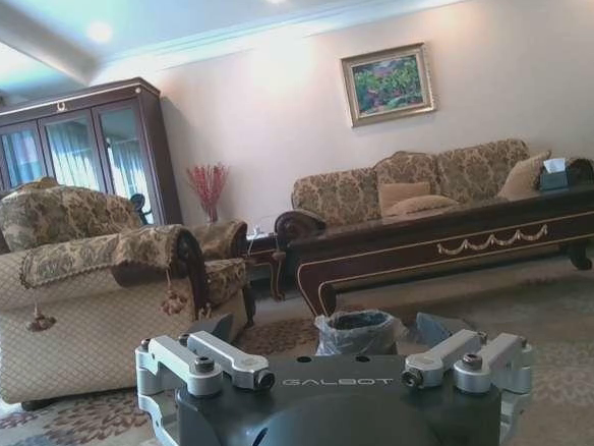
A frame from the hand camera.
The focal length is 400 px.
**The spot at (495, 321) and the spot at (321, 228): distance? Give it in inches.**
Estimated: 58.1 inches.

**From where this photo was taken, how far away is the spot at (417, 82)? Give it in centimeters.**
Its depth is about 373.9 centimeters.

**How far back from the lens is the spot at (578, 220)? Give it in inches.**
63.9 inches or so.

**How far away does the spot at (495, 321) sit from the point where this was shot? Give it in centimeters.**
The depth is 173.4 centimeters.

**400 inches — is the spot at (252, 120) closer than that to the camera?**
Yep

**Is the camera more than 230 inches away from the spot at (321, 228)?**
Nope

